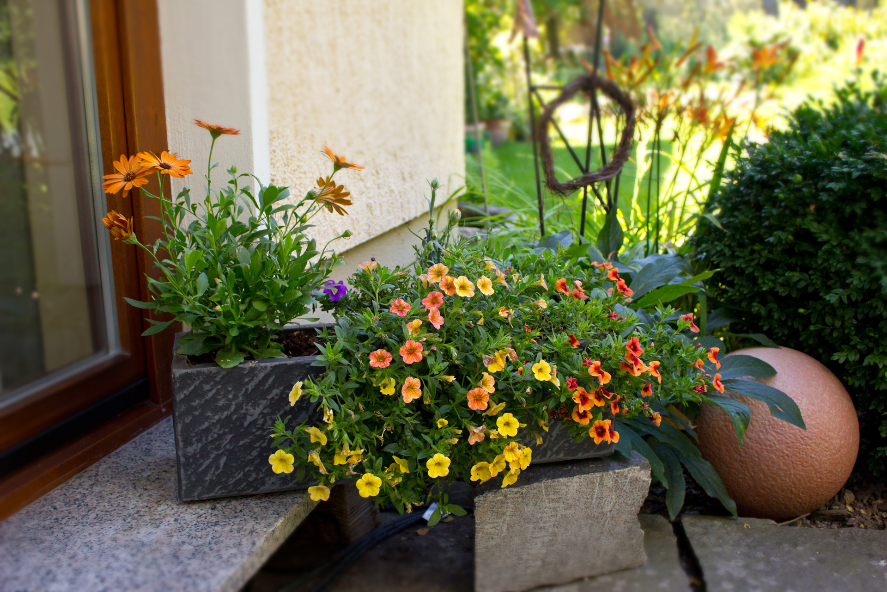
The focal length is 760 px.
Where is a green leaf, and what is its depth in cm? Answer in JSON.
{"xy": [769, 397], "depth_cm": 127.4}
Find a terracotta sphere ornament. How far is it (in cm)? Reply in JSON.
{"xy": [783, 447], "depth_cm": 129.0}
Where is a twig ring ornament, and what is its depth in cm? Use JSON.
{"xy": [619, 151], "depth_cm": 156.8}
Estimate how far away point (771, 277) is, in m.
1.456
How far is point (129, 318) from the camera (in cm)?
127.1
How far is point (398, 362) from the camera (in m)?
1.026
